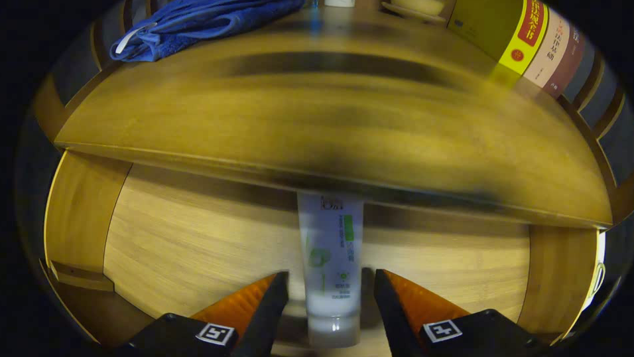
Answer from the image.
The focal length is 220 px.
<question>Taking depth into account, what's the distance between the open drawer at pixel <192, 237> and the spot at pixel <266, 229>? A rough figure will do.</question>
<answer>6 cm</answer>
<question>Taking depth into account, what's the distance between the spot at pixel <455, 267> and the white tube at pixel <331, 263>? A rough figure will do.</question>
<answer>12 cm</answer>
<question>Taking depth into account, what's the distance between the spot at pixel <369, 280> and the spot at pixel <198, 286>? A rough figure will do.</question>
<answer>13 cm</answer>
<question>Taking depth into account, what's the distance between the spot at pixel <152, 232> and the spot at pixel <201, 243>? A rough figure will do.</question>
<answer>6 cm</answer>
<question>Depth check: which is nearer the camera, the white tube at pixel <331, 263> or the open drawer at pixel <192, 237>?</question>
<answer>the white tube</answer>
